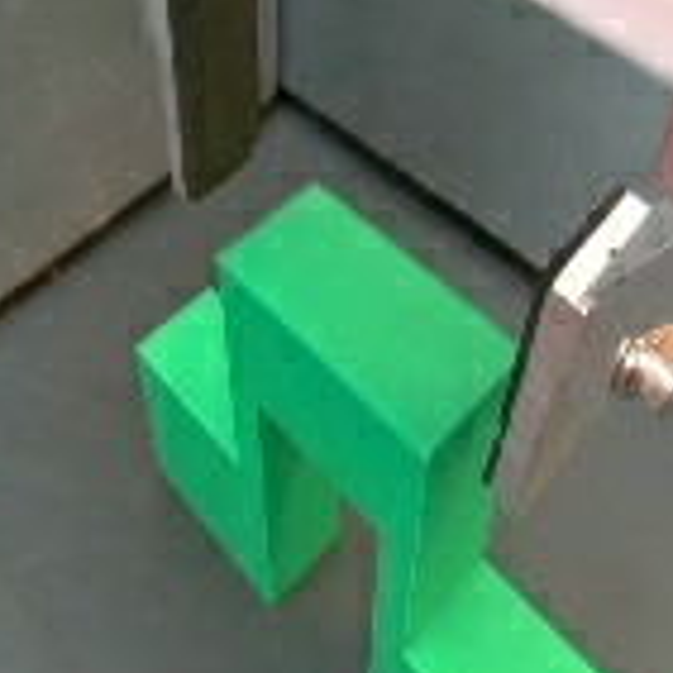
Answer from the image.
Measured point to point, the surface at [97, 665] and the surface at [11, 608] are 1.3in apart.
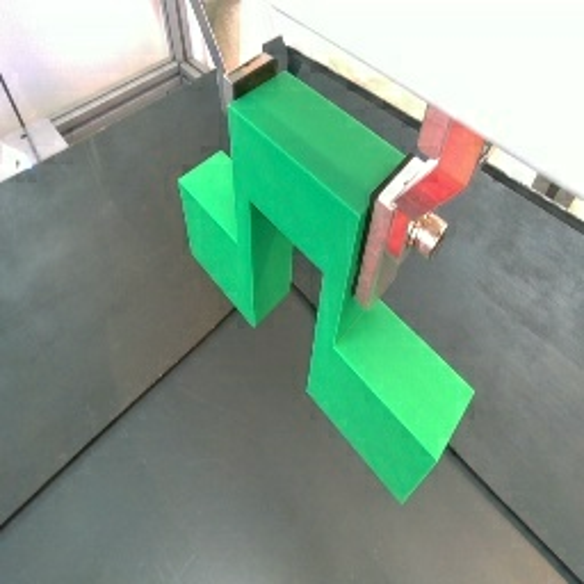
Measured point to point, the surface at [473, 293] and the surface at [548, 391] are 3.4in apart.
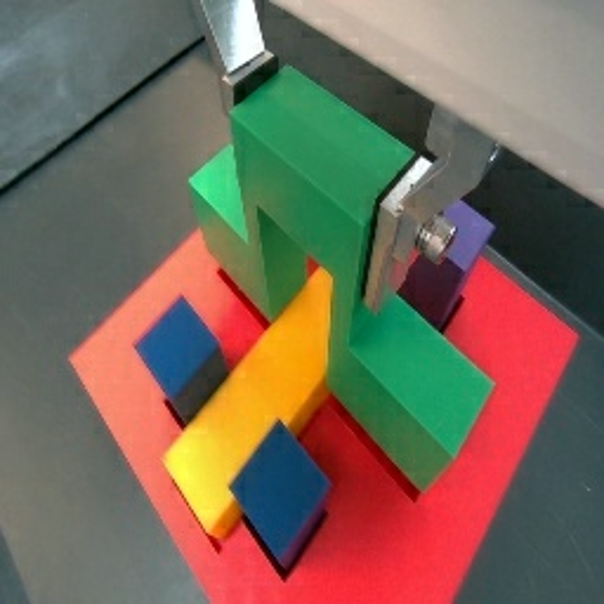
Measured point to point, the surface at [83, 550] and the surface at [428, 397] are 9.2in apart.
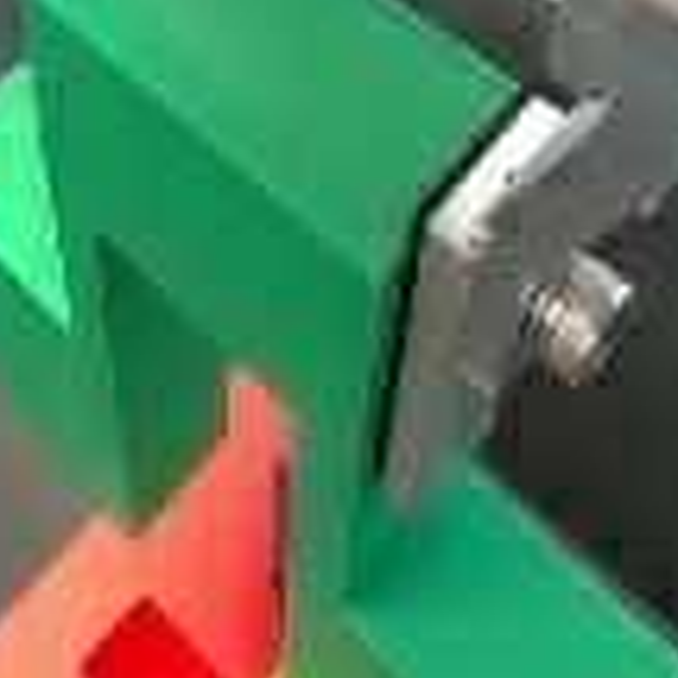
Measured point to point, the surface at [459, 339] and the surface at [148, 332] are 3.1in apart.
